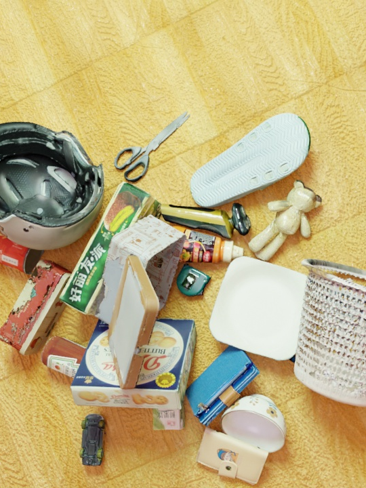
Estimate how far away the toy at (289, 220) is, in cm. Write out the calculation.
Edges: (251, 250), (319, 196)
Real size ≈ 15.7 cm
Size in the image = √((319 − 251)² + (250 − 196)²) = 87 px
Focal length ≈ 620 px
Distance = focal length × real size ÷ size in the image = 620 × 15.7 ÷ 87 = 111.9 cm
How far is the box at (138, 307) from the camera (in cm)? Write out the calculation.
Edges: (170, 224), (120, 386)
Real size ≈ 27.7 cm
Size in the image = √((170 − 120)² + (386 − 224)²) = 170 px
Distance = focal length × real size ÷ size in the image = 620 × 27.7 ÷ 170 = 101.0 cm
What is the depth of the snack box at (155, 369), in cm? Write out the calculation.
Edges: (79, 364), (192, 364)
Real size ≈ 19.4 cm
Size in the image = 192 − 79 = 113 px
Distance = focal length × real size ÷ size in the image = 620 × 19.4 ÷ 113 = 106.4 cm
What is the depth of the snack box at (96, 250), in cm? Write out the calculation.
Edges: (144, 190), (77, 310)
Real size ≈ 24.9 cm
Size in the image = √((144 − 77)² + (310 − 190)²) = 137 px
Distance = focal length × real size ÷ size in the image = 620 × 24.9 ÷ 137 = 112.7 cm
